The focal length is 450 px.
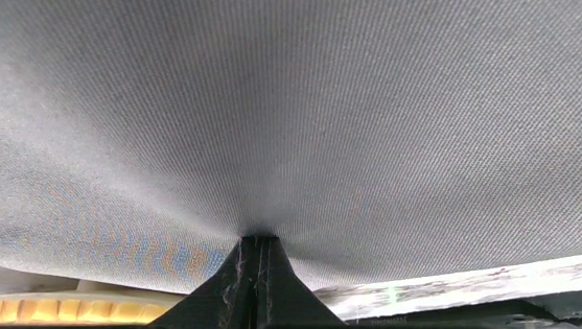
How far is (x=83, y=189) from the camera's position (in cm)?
11.4

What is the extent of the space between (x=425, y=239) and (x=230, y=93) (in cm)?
8.6

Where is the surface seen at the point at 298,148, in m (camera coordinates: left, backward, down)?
(-0.002, -0.096, -0.003)

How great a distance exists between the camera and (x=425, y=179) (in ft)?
0.352

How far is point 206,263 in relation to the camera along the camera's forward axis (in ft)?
0.516

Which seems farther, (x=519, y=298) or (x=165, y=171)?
(x=519, y=298)

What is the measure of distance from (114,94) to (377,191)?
65 mm

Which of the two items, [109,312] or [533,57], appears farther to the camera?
[109,312]

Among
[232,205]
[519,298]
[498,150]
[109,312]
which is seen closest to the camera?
[498,150]

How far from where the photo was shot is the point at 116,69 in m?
0.076

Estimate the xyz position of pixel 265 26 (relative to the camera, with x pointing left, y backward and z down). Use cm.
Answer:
(0.4, -6.9, -2.1)

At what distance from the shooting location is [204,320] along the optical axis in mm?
78

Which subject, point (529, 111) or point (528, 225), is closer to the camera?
point (529, 111)

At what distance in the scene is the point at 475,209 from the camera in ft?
0.395

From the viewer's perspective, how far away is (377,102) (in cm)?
8.3

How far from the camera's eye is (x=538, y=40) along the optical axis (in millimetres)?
70

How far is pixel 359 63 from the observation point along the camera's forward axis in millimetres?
75

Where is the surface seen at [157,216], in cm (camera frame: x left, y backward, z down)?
(3.8, -12.7, 1.5)

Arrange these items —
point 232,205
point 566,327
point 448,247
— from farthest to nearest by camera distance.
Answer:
point 566,327 → point 448,247 → point 232,205

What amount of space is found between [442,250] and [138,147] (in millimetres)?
100

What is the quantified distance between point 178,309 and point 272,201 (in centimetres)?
4.2

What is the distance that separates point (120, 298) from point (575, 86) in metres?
0.158

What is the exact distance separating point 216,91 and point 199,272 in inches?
3.96
